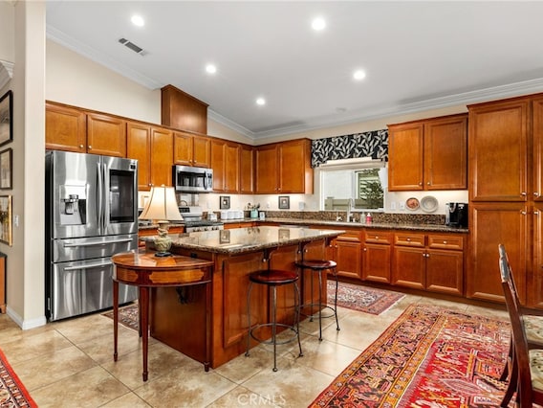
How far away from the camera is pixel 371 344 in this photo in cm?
288

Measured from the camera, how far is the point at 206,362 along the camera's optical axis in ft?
7.80

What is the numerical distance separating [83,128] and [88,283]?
6.97 ft

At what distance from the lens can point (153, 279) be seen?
218 centimetres

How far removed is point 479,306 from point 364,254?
1529 mm

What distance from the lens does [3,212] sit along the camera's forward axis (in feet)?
11.7

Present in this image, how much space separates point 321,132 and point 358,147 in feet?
2.83

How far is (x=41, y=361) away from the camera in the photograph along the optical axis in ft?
8.06

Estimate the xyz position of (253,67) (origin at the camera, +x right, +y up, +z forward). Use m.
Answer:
(-0.26, 1.97, 4.49)

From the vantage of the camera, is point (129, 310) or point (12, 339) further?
point (129, 310)

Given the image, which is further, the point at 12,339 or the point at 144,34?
the point at 144,34

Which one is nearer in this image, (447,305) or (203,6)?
(203,6)

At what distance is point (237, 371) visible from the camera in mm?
2376

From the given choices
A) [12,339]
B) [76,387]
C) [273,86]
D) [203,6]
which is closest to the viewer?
[76,387]

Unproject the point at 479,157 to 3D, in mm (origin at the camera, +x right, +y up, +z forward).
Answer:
(2576, 576, 3964)

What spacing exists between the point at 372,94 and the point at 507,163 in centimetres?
202

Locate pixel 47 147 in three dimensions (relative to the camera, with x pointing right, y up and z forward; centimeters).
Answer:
(-287, 73, 387)

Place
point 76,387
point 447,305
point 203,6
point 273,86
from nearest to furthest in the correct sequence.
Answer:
point 76,387 < point 203,6 < point 447,305 < point 273,86

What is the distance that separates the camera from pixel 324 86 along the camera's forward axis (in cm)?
478

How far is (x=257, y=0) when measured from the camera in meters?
3.25

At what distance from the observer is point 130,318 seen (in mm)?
3421

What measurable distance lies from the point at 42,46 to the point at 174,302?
3002 millimetres

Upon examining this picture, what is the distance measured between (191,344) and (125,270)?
2.76 feet
